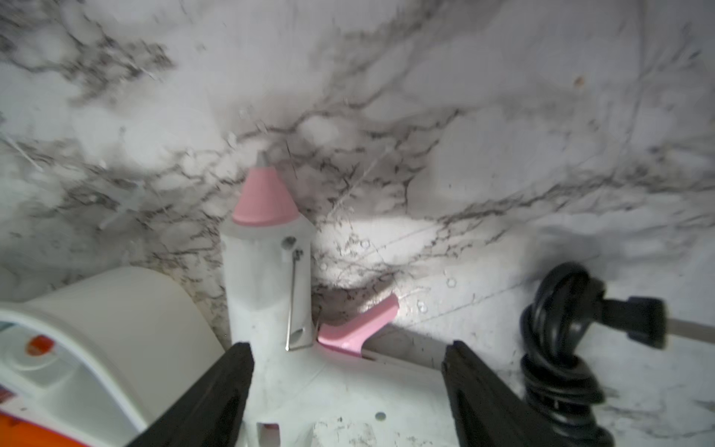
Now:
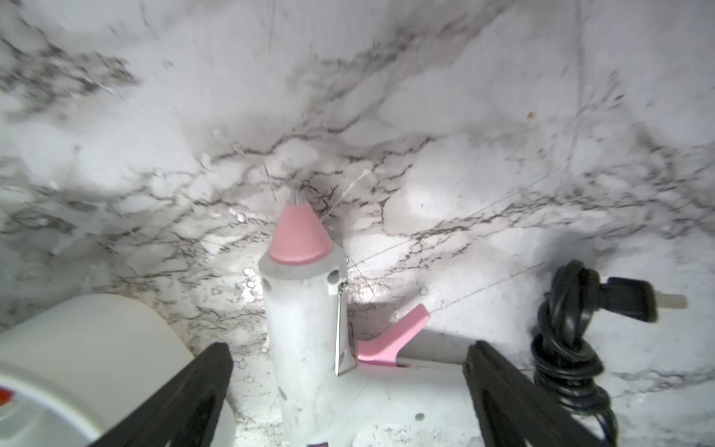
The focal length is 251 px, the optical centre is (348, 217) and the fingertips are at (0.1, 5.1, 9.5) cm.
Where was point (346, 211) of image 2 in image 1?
[367, 191]
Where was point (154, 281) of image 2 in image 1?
[182, 258]
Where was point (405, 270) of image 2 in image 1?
[431, 258]
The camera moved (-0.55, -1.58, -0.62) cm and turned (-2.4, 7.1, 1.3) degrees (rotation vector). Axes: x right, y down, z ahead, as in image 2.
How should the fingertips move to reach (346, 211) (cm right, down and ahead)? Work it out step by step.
Match in image 1: (367, 191)
Lens distortion: small
Without the rotation = (367, 191) rotated by (2.4, -7.1, -1.3) degrees = (335, 180)
Parallax in y = 180 - 211 = -31 px
Pixels from centre = 180 - 217 = -37 px
Depth = (focal length × move down - pixels from centre × move ahead) / parallax = (251 × (-1.58) - (-37) × (-0.62)) / (-31) = (-396.58 - 22.94) / (-31) = -419.52 / (-31) = 13.5 cm
Right of the camera = (x - centre x) × depth / focal length = (346 - 348) × 13.5 / 251 = -0.1 cm
Down from the camera = (y - centre y) × depth / focal length = (211 - 217) × 13.5 / 251 = -0.3 cm
From the fingertips = (right, down, depth) - fingertips = (-0.1, -0.3, 13.5) - (0.1, 5.1, 9.5) = (-0.2, -5.4, 4.0) cm
Between the fingers? no
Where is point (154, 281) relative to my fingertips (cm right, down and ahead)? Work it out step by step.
Match in image 1: (182, 258)
Lens distortion: small
Without the rotation = (182, 258) rotated by (2.4, -7.1, -1.3) degrees = (135, 255)
Parallax in y = 255 - 281 = -26 px
Pixels from centre = 255 - 217 = 38 px
Depth = (focal length × move down - pixels from centre × move ahead) / parallax = (251 × (-1.58) - 38 × (-0.62)) / (-26) = (-396.58 - (-23.56)) / (-26) = -373.02 / (-26) = 14.3 cm
Right of the camera ≈ -11.1 cm
Down from the camera ≈ 3.4 cm
From the fingertips = (right, down, depth) - fingertips = (-11.1, 3.4, 14.3) - (0.1, 5.1, 9.5) = (-11.2, -1.7, 4.8) cm
Between the fingers? no
